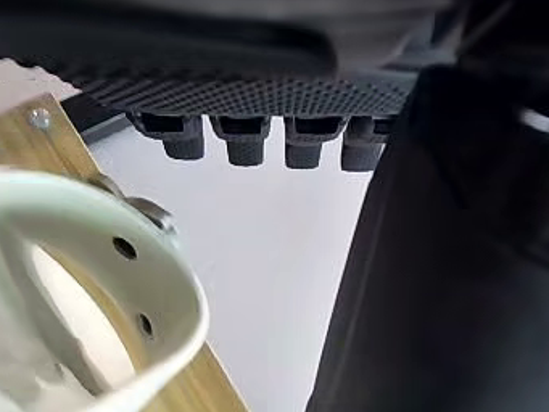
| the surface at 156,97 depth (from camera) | 3.0 inches. |
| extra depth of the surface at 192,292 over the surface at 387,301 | 3.8 inches. |
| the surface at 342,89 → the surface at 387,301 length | 1.3 inches. |
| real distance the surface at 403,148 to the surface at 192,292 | 4.2 inches. |
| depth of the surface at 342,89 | 2.7 inches. |
